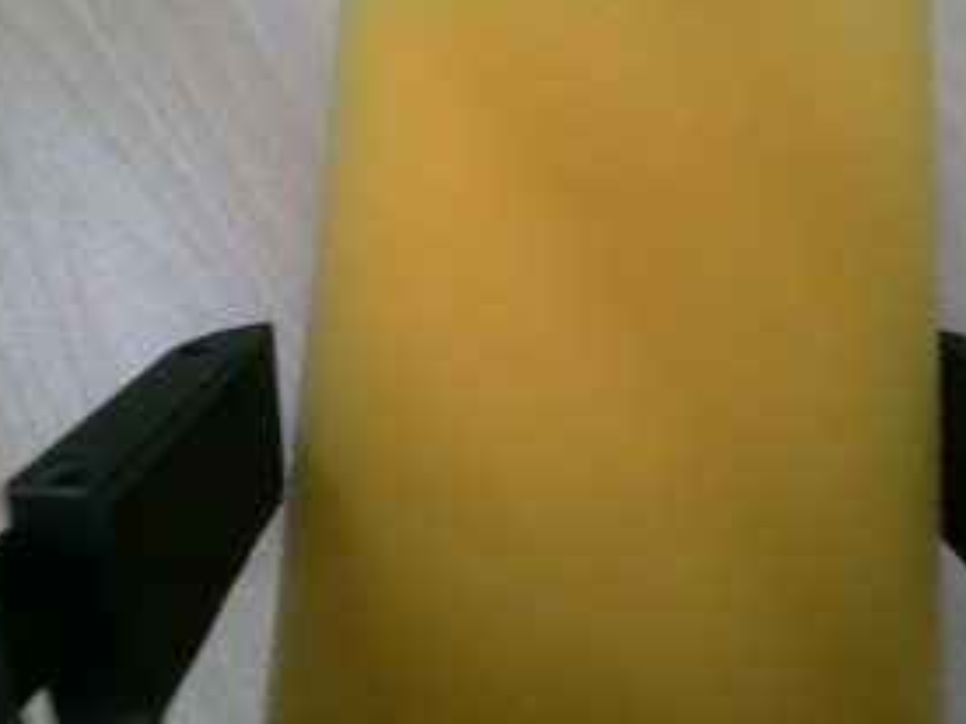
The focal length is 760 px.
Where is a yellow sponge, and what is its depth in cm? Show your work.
Location: (621, 285)
Edge pixels: (309, 335), (932, 335)
Apparent span = 932 - 309 = 623 px
True span ≈ 6.6 cm
Distance = focal length × true span / apparent span = 760 × 6.6 / 623 = 8.1 cm
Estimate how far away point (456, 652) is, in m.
0.08
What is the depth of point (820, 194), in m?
0.08
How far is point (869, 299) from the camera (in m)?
0.08
